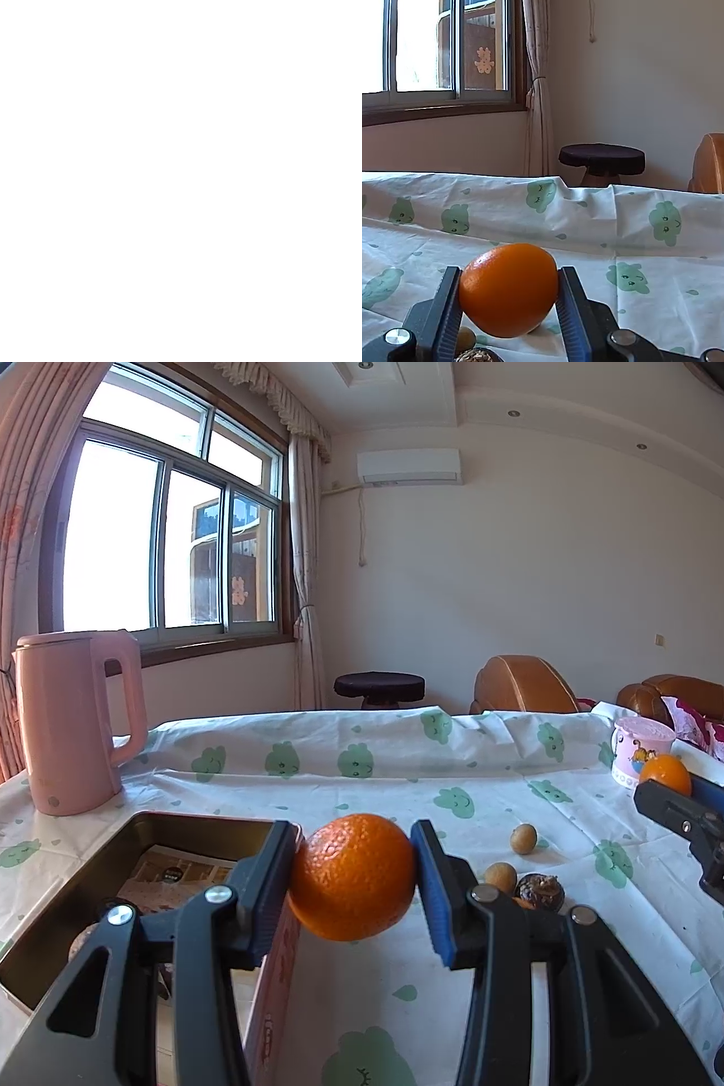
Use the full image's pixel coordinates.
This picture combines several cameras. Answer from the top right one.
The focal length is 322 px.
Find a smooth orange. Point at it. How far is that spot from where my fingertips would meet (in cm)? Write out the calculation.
Where the fingertips would meet: pixel (509, 281), depth ≈ 12.9 cm
Smooth orange: pixel (508, 297), depth ≈ 10.1 cm
Ahead = object depth - fingertip depth = 10.1 - 12.9 = -2.8 cm
Right of the fingertips ≈ -0.1 cm
Down from the fingertips ≈ -0.2 cm
Straight-line distance = sqrt(ahead^2 + right^2 + down^2) = sqrt((-2.8)^2 + (-0.1)^2 + (-0.2)^2) = 2.8 cm
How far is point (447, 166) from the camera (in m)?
1.841
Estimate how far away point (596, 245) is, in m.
0.388
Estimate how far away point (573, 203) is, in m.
0.418
